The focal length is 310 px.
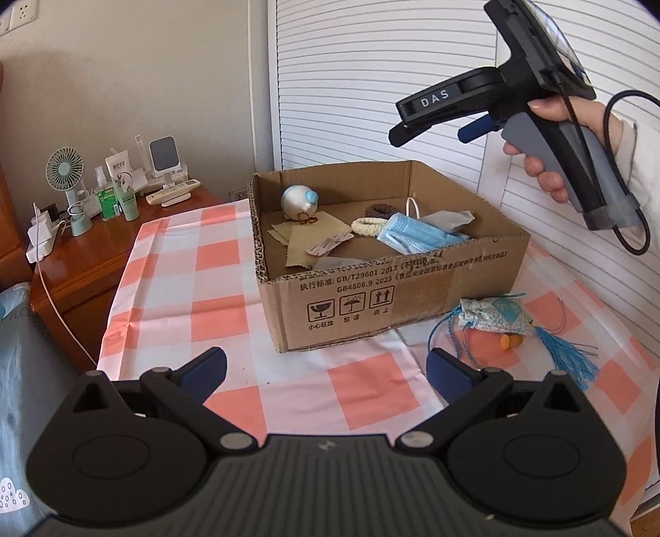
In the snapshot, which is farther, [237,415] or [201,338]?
[201,338]

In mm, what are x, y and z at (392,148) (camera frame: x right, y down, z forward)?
(153, -296, 647)

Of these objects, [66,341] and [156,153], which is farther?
[156,153]

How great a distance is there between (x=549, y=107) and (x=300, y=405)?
0.893ft

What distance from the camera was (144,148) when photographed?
671 millimetres

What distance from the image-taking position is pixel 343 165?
1.364ft

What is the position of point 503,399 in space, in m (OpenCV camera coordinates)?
(0.054, 0.037, 0.076)

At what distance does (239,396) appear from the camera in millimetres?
216

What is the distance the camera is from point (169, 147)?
60.4 centimetres

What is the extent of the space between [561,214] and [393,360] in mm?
396

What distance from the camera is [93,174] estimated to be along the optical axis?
662 mm

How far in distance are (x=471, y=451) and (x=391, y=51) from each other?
70.7 centimetres

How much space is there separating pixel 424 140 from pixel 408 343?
490 millimetres

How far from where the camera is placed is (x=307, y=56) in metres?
0.700

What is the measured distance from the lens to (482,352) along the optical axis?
9.39 inches

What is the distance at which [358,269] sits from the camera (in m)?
0.209

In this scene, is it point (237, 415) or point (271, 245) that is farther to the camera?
point (271, 245)
